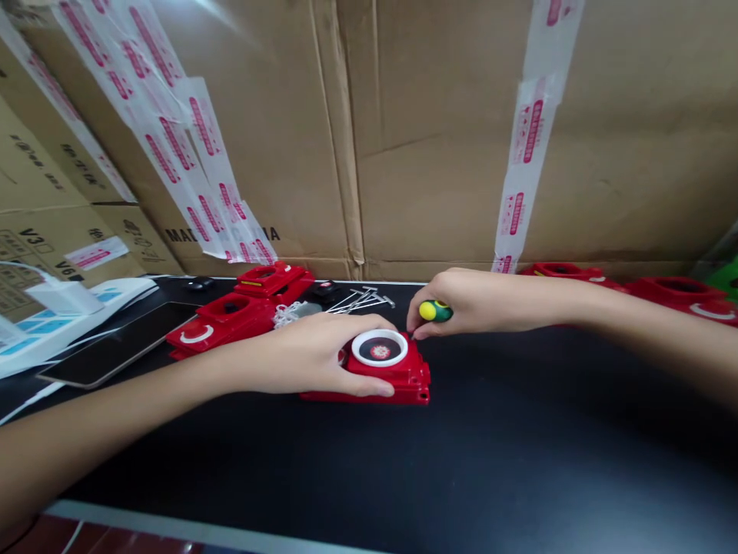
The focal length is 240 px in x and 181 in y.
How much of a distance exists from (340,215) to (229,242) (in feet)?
0.758

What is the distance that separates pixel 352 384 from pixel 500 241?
0.365 metres

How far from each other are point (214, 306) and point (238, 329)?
0.177ft

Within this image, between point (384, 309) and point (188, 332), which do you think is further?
point (384, 309)

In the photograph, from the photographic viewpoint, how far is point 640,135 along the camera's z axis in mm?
289

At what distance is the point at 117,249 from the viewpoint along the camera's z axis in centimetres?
47.5

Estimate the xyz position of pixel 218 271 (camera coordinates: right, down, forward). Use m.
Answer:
(-0.318, -0.016, 0.508)

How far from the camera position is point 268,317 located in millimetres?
342

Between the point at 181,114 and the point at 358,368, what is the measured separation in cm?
47.6

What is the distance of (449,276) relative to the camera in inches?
8.26

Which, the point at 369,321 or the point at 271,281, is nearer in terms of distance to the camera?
the point at 369,321

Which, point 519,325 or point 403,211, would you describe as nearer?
point 519,325

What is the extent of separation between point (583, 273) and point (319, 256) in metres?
0.431

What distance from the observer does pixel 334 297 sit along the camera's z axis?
399mm

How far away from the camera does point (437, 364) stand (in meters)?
0.271

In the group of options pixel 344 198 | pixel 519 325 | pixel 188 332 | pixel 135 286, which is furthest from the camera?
pixel 135 286

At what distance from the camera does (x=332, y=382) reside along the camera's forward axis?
0.639 feet

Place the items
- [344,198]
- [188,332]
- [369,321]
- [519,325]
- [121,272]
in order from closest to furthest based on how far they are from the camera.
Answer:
[519,325] < [369,321] < [188,332] < [344,198] < [121,272]

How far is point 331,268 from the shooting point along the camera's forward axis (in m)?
0.472

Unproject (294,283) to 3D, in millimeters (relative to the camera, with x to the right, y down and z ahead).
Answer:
(-131, 15, 421)

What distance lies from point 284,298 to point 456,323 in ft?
0.901

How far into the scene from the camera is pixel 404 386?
21.8cm

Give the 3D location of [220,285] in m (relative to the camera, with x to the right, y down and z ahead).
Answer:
(-0.315, 0.024, 0.510)
